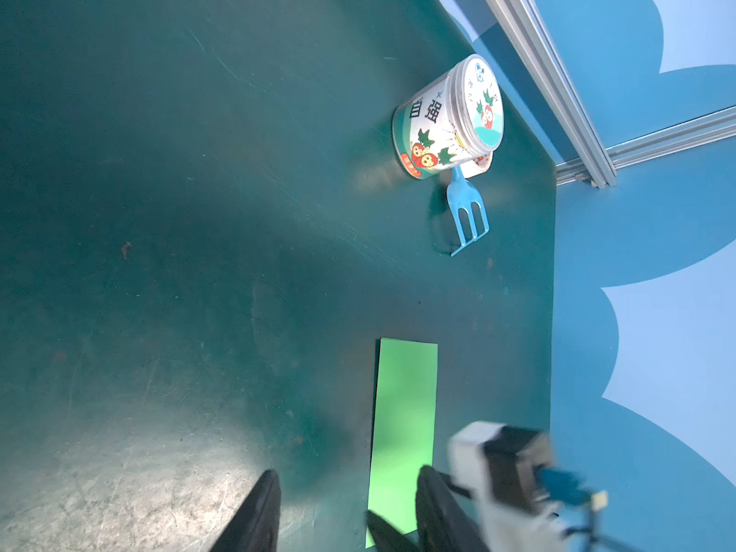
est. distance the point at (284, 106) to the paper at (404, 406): 30.4 cm
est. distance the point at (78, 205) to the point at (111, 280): 4.2 cm
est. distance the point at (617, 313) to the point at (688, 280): 11.2 cm
